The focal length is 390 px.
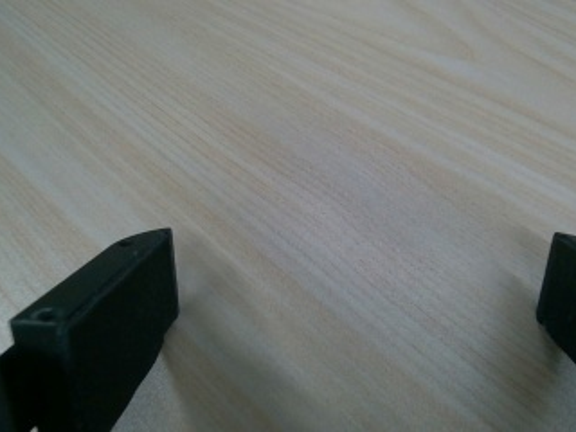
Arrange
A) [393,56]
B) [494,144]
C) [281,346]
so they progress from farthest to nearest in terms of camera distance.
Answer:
[393,56]
[494,144]
[281,346]

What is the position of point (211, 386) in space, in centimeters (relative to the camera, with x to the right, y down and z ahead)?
(-1.8, 4.0, 9.4)

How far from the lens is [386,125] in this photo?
12.6cm

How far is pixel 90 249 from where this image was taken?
11.3cm

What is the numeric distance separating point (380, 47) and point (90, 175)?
108 mm

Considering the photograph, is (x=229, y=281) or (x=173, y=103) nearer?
(x=229, y=281)

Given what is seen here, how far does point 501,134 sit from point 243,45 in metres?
0.096

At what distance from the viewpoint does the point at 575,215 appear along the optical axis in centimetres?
10.7

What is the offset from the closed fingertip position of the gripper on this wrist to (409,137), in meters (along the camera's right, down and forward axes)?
(0.022, -0.032, 0.012)

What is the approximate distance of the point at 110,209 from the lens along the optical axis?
0.387 ft

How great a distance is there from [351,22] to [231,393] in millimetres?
135

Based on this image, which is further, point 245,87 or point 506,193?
point 245,87

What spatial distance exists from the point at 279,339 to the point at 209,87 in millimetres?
89

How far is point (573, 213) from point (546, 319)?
36 millimetres

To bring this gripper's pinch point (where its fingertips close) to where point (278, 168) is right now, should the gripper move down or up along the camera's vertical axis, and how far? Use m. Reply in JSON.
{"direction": "up", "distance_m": 0.021}

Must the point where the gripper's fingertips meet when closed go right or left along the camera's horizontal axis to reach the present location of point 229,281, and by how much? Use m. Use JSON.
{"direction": "left", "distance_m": 0.033}

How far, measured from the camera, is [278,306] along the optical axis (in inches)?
4.01

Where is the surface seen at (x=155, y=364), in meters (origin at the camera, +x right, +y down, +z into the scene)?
(-0.032, 0.036, 0.097)

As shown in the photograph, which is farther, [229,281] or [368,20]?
[368,20]

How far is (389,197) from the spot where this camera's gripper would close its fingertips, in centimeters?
1.8

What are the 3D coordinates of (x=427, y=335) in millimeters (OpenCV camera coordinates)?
(35, 30, 96)

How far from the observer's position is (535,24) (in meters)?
0.144

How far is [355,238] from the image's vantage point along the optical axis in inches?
4.28

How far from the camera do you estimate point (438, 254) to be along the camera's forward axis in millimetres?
105

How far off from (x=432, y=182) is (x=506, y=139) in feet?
0.101

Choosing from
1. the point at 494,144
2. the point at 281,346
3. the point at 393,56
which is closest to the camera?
the point at 281,346

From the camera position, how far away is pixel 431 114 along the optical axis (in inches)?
5.00
